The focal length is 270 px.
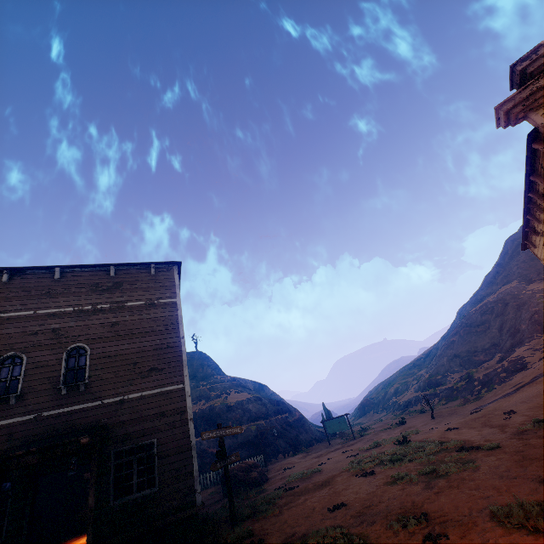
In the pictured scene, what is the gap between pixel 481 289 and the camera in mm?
50625

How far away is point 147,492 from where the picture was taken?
9016 mm

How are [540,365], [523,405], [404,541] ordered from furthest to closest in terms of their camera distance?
1. [540,365]
2. [523,405]
3. [404,541]

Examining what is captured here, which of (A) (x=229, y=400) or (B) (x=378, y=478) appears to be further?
(A) (x=229, y=400)

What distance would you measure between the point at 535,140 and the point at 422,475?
35.3 feet

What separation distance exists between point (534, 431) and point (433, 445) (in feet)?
13.0

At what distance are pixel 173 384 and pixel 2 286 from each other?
819cm

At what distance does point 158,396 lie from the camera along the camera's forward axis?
35.2 ft

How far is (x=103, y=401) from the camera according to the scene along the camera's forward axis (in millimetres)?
10102

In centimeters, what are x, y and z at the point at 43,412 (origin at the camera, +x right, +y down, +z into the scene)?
(-791, 488, 943)

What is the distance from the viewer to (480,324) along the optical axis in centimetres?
3741

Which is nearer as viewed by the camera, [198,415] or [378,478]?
[378,478]

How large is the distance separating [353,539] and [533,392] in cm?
1772

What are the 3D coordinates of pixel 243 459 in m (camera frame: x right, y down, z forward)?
(-2.56, 16.82, 24.41)

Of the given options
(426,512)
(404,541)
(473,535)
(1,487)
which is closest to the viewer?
(473,535)

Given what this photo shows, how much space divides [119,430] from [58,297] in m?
6.18

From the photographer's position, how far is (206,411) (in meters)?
32.6

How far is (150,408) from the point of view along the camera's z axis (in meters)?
10.4

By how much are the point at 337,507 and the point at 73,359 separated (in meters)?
15.5

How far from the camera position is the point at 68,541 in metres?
10.7

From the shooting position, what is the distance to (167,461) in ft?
31.8

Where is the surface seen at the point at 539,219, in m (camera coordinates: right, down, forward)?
(10.34, -2.02, 10.52)
